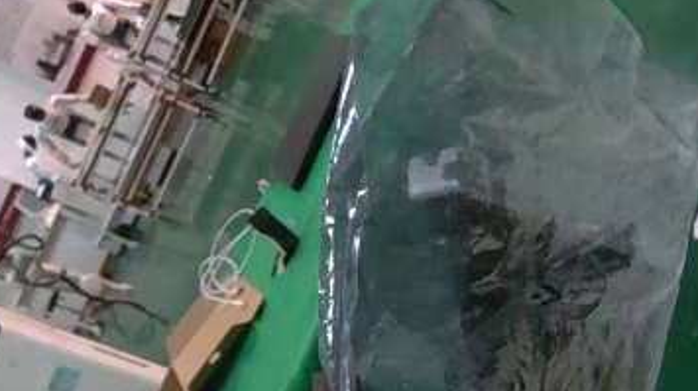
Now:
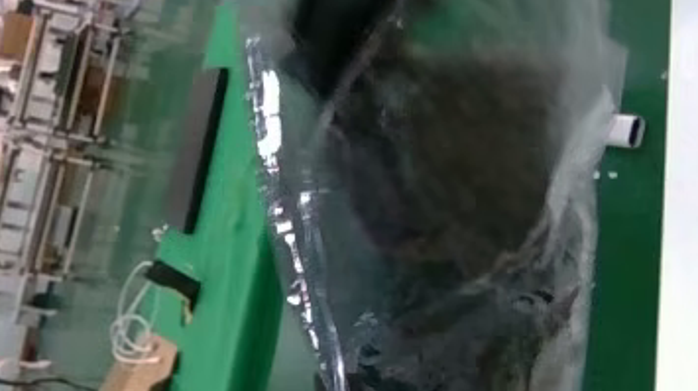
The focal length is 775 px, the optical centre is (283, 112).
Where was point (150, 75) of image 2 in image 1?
[271, 37]
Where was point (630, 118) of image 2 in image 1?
out of view
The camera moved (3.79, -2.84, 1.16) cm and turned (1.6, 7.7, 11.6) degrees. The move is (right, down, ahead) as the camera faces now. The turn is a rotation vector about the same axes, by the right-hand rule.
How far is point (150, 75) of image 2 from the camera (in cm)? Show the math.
In image 1: (271, 37)
Lens distortion: small
Without the rotation = (271, 37) rotated by (-1.6, -7.7, -11.6) degrees = (154, 72)
Shift in x = 154 - 150 = 4 px, too small to triangulate
Estimated depth ≈ 681.4 cm
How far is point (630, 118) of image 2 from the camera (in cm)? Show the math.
In image 1: out of view, so can't triangulate
Estimated depth ≈ 148.8 cm
